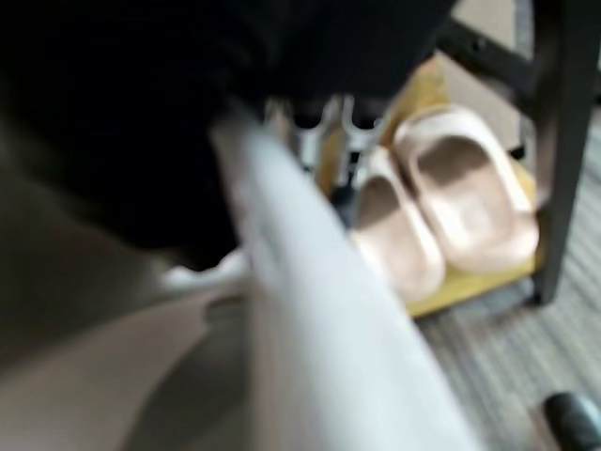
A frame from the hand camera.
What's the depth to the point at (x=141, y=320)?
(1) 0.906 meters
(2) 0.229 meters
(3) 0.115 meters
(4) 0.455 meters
3
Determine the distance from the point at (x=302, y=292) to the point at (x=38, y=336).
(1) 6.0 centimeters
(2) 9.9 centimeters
2
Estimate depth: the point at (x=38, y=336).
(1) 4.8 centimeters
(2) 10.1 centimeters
2
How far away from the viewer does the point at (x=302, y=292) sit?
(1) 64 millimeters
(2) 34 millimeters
1
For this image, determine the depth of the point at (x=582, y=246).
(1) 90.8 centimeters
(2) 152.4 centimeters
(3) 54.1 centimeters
3
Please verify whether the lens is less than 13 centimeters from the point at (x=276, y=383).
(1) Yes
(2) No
1
